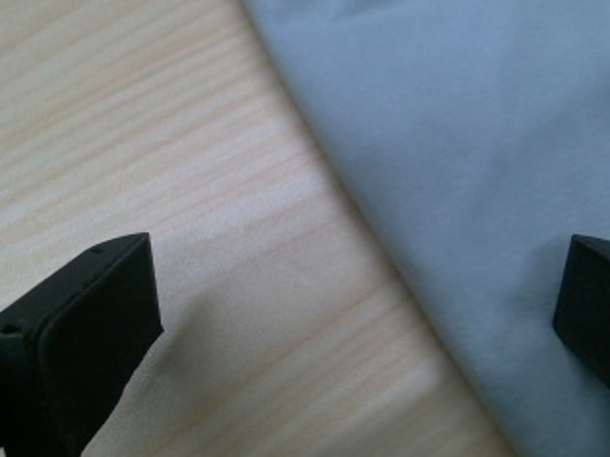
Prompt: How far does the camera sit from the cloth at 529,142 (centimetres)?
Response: Around 10.3 centimetres.

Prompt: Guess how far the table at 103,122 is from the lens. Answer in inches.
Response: Its depth is about 5.0 inches.

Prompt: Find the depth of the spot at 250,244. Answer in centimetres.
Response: Estimated at 11.1 centimetres.

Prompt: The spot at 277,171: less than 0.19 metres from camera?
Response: yes

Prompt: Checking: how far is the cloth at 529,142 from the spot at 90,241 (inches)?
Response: Looks like 4.6 inches.

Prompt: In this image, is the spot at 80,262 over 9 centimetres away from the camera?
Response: no

